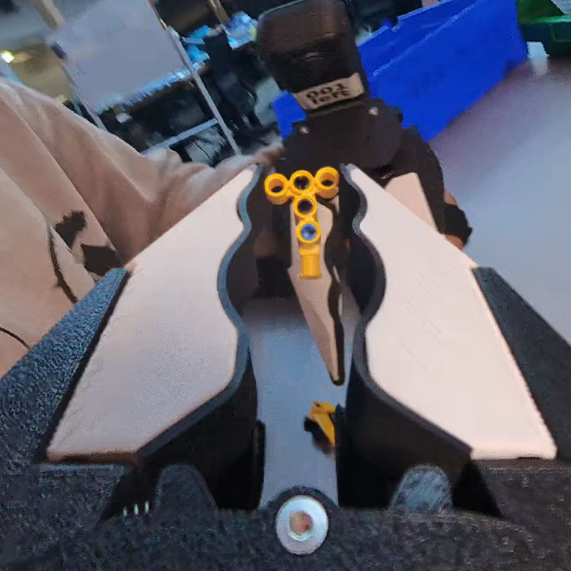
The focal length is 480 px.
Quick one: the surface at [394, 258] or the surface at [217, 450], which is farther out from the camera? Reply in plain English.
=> Of the surface at [217, 450] and the surface at [394, 258], the camera is farther from the surface at [394, 258].
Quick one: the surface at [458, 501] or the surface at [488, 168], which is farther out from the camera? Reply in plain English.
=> Of the surface at [488, 168] and the surface at [458, 501], the camera is farther from the surface at [488, 168].
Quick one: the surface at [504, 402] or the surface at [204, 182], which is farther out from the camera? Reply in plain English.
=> Of the surface at [204, 182] and the surface at [504, 402], the camera is farther from the surface at [204, 182].
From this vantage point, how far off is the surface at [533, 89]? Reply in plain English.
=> The depth at the surface at [533, 89] is 48.8cm.
